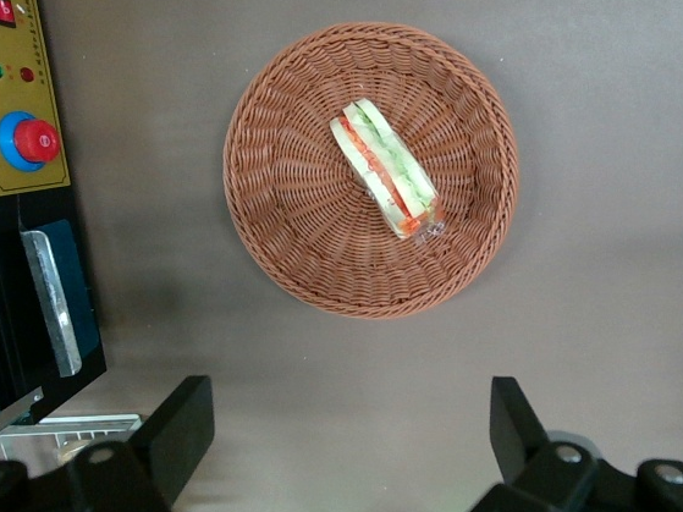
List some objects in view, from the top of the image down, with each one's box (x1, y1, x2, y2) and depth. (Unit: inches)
brown wicker basket: [224, 23, 518, 318], 20.7 in
wrapped sandwich: [330, 99, 444, 238], 16.2 in

